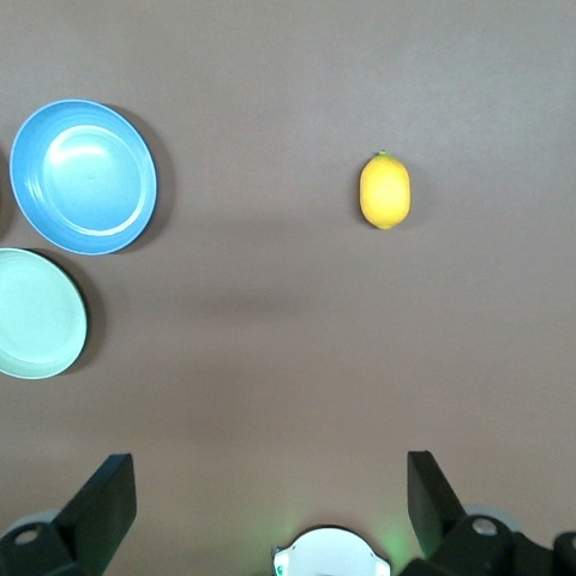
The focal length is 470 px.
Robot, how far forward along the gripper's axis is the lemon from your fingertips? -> 0.389 m.
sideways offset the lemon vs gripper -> Right: 0.109 m.
